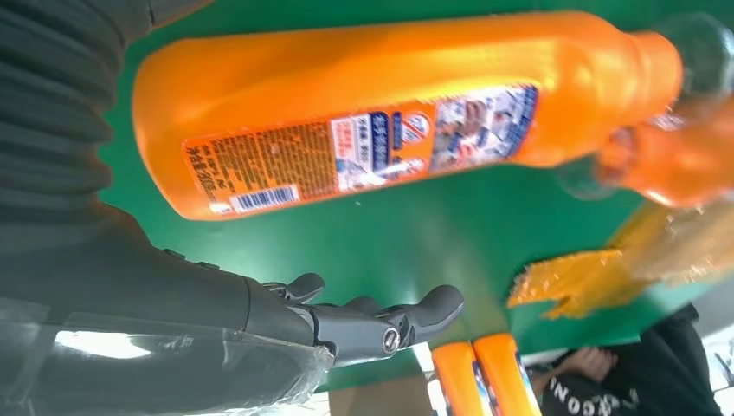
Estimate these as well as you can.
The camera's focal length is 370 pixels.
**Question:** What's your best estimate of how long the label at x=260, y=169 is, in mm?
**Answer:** ~164 mm

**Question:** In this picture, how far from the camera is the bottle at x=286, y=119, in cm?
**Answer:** ~16 cm

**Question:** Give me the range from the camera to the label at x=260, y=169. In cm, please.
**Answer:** ~17 cm

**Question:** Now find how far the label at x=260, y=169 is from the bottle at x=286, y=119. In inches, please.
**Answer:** ~1 in

